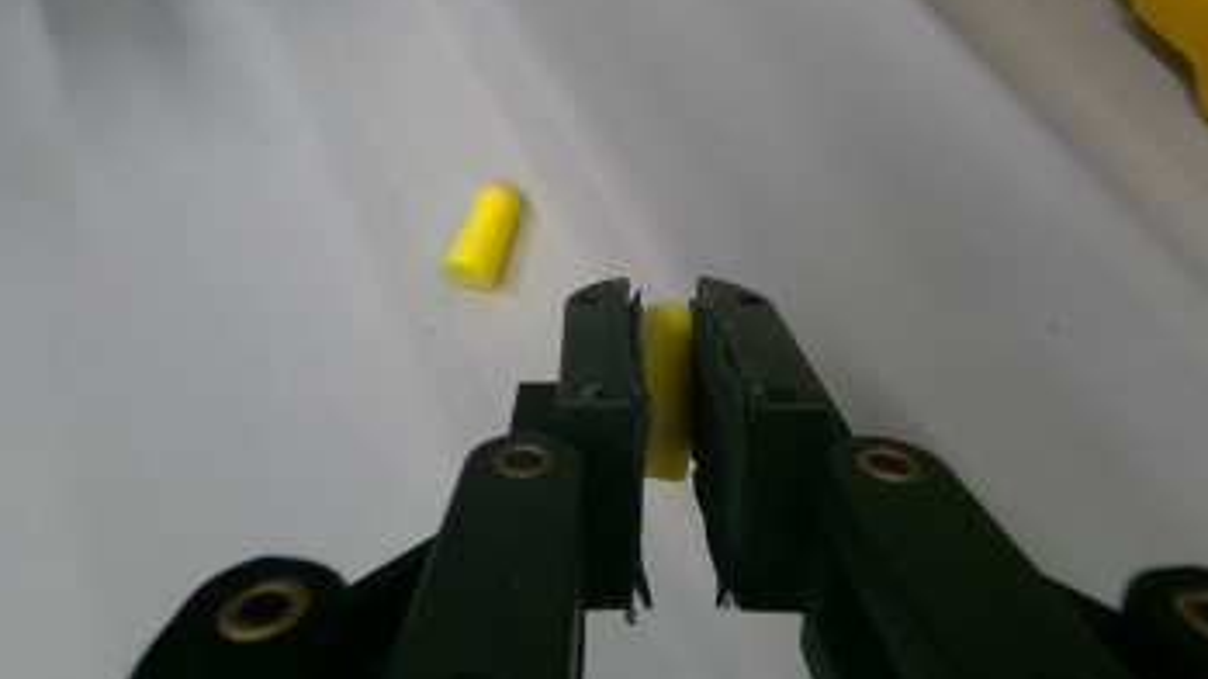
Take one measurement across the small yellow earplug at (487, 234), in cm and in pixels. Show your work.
True size ≈ 2.5 cm
Edges: (462, 286), (510, 190)
Size in pixels = √((510 - 462)² + (286 - 190)²) = 107 px
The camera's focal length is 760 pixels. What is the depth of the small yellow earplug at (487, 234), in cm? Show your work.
Distance from the camera = focal length · true size / size in pixels = 760 · 2.5 / 107 = 17.8 cm
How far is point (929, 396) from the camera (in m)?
0.150
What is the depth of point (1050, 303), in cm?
15.4
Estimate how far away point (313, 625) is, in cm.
5.3
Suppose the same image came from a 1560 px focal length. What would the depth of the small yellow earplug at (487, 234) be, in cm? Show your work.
Distance from the camera = focal length · true size / size in pixels = 1560 · 2.5 / 107 = 36.4 cm
